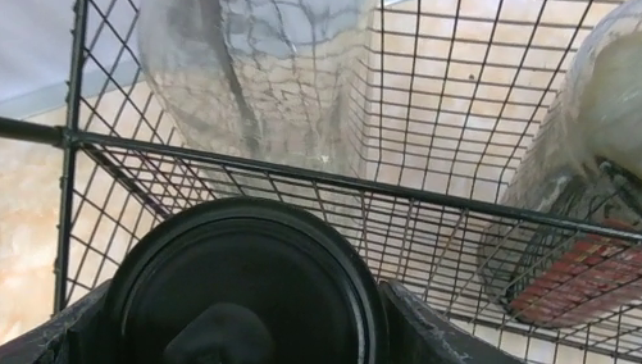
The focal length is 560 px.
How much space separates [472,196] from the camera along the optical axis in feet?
1.13

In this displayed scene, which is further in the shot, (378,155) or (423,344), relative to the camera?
(378,155)

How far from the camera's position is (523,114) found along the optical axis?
36.1 cm

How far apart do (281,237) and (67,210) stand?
8.6 cm

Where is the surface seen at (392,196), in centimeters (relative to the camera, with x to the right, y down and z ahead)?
(1.8, 0.4, 14.4)

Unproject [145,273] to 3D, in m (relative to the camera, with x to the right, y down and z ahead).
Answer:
(-0.038, 0.020, 0.117)

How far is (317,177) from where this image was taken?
0.15 metres

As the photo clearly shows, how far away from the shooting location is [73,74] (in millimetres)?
161

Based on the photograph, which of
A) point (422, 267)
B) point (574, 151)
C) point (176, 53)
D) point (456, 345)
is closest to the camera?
point (456, 345)

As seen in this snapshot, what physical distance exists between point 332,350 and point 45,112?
0.38m

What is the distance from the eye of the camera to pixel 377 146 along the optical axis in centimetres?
36.4

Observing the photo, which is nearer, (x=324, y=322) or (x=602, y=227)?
(x=324, y=322)

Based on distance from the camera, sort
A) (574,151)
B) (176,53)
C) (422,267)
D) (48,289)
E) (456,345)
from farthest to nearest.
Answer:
1. (48,289)
2. (422,267)
3. (574,151)
4. (176,53)
5. (456,345)

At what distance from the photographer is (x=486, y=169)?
349mm

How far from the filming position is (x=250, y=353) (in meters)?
0.11

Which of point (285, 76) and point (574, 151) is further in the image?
point (574, 151)

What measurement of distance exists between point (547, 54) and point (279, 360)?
324 millimetres

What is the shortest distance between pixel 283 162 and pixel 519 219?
63 mm

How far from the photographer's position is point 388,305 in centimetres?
13.0

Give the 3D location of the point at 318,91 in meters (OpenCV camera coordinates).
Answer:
(-0.001, -0.021, 0.134)

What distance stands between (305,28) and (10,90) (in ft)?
1.27

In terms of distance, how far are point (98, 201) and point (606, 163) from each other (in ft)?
1.05

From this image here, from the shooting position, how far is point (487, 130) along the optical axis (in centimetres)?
35.4
